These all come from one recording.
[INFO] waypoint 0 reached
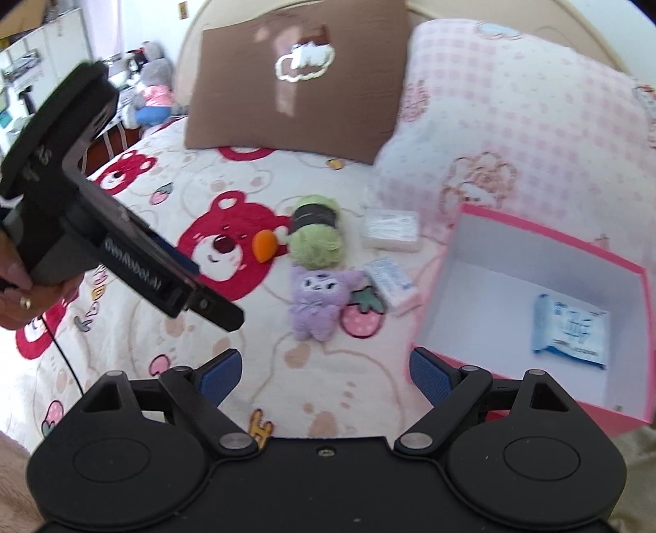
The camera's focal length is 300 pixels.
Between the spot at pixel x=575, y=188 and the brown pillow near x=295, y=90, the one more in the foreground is the spot at pixel x=575, y=188.
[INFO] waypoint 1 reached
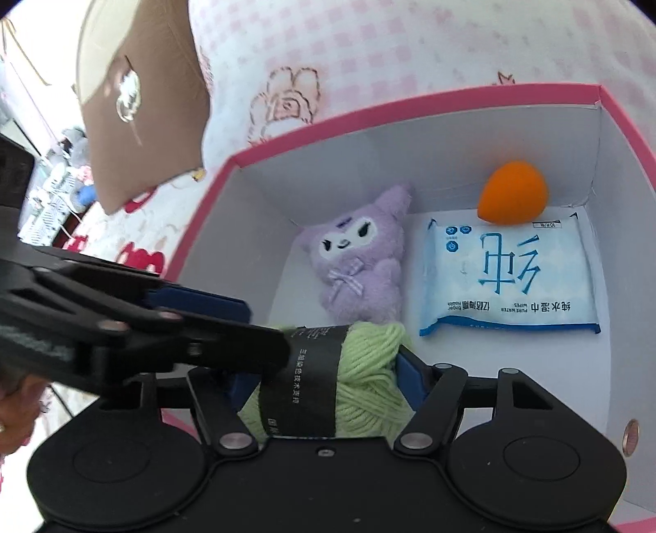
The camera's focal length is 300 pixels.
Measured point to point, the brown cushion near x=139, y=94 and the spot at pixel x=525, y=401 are 61 cm apart.
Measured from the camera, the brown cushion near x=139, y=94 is 38 cm away.
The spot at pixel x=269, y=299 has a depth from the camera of 27 cm.
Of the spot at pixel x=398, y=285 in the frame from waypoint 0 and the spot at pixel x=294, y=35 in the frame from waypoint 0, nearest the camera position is the spot at pixel x=398, y=285 in the frame from waypoint 0.
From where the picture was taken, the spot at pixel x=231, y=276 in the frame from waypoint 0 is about 46 cm away.
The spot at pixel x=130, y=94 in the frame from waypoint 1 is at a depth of 39 cm.
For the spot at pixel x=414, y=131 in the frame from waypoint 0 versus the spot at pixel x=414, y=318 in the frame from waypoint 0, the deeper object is the spot at pixel x=414, y=131 in the frame from waypoint 0.
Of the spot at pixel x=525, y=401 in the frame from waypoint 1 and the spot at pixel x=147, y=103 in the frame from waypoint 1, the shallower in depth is the spot at pixel x=525, y=401 in the frame from waypoint 1.
